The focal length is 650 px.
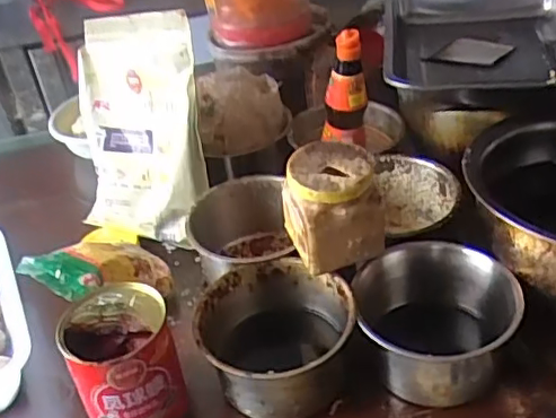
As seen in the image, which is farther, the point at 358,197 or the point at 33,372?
the point at 33,372

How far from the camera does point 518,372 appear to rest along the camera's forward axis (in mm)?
640

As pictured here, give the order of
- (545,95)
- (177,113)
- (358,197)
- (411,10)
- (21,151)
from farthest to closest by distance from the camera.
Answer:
(21,151)
(411,10)
(177,113)
(545,95)
(358,197)

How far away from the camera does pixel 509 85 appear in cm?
68.1

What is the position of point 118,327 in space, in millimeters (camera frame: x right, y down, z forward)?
(-145, 107, 595)

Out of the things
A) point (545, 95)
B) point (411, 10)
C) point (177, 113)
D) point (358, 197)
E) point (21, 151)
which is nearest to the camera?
point (358, 197)

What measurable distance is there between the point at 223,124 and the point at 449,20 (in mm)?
377

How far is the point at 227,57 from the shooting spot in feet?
3.105

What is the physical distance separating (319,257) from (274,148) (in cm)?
26.1

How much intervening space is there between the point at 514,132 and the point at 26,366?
58.4 cm

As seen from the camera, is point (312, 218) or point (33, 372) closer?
point (312, 218)

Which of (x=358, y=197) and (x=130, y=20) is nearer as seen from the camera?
(x=358, y=197)

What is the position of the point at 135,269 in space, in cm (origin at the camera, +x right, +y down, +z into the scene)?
(-16.2, 6.8, 74.1)

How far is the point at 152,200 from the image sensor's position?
823 mm

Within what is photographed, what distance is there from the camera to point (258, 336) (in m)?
0.743

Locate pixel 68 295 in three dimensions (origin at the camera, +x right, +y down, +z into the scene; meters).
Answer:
(-0.213, 0.087, 0.661)

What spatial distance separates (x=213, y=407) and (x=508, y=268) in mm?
326

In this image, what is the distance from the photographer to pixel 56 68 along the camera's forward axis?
1.597m

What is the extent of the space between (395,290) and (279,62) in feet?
1.294

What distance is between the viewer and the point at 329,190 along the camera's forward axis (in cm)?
60.2

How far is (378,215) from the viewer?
2.072 feet

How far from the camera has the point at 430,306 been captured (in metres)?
0.708

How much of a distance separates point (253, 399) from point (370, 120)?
473 mm
